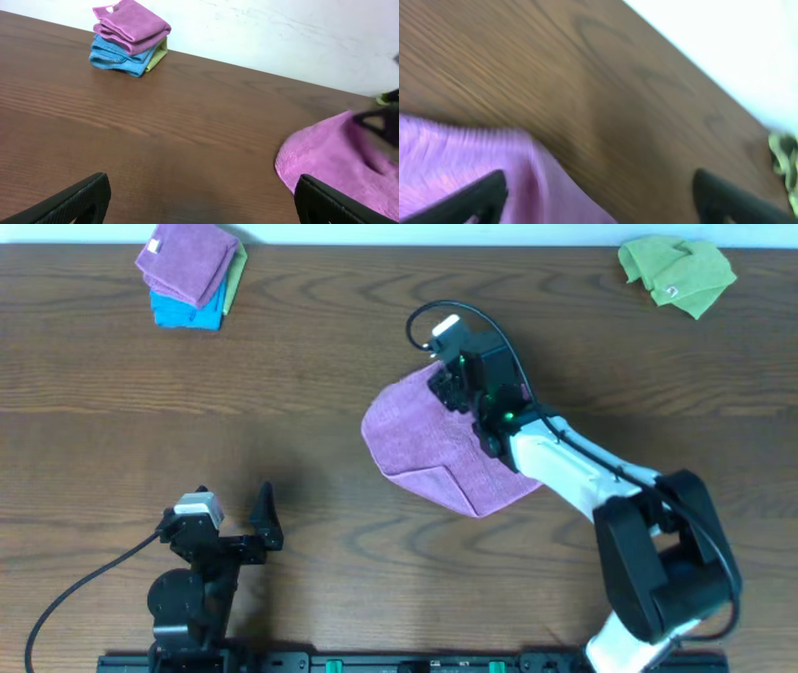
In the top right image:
* **the cloth at [455, 162] distance (gripper tips):** 12.1 cm.
